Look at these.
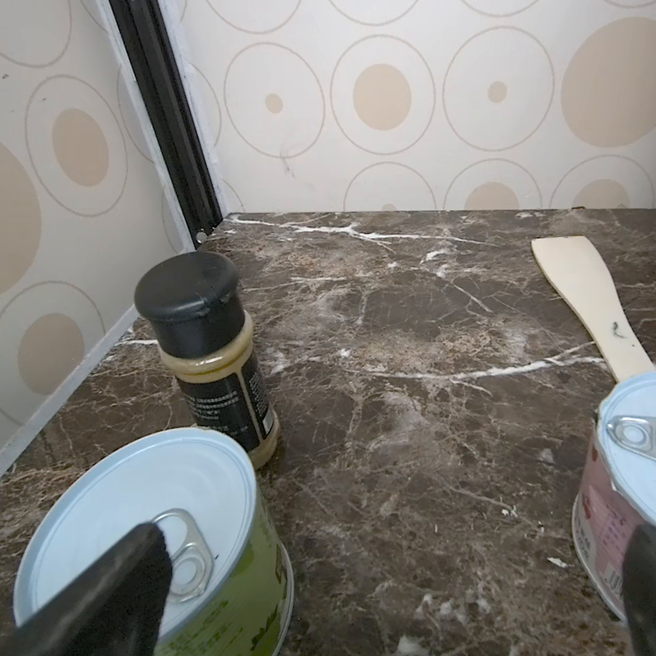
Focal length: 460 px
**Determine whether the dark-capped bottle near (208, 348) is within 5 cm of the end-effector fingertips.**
No.

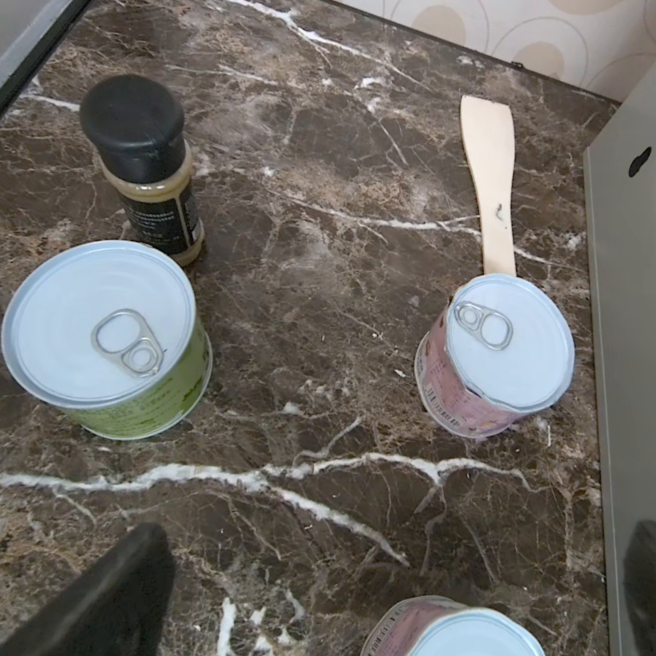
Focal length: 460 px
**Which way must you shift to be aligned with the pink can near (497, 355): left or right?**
right

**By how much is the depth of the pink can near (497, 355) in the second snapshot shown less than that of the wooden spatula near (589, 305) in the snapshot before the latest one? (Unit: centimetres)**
7.9

